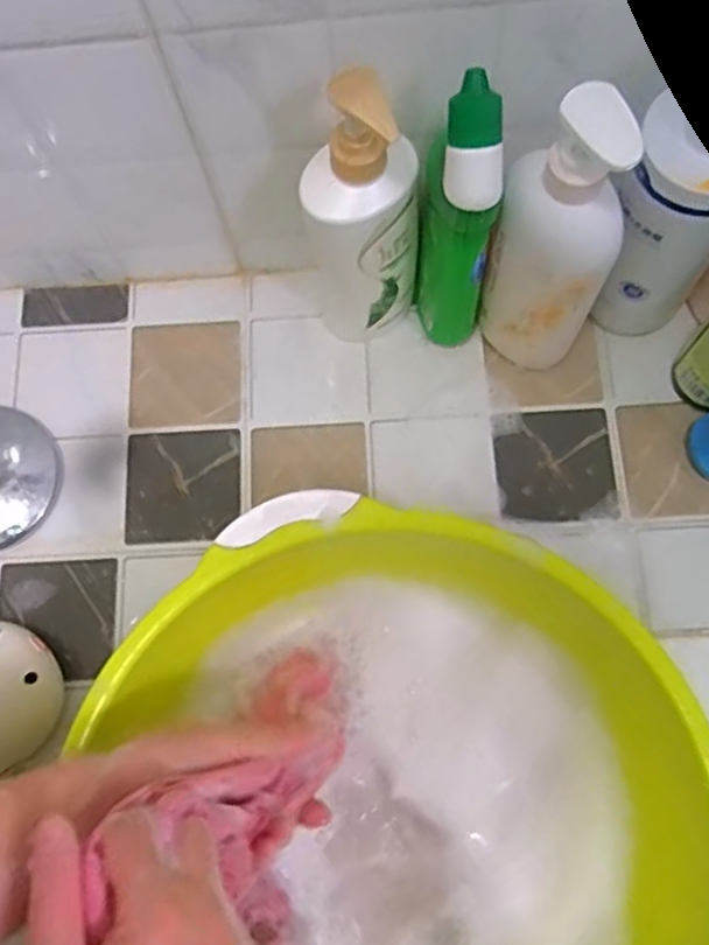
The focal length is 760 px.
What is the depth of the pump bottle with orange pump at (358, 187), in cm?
53.2
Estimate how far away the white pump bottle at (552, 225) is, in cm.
51.8
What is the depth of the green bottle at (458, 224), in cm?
52.1
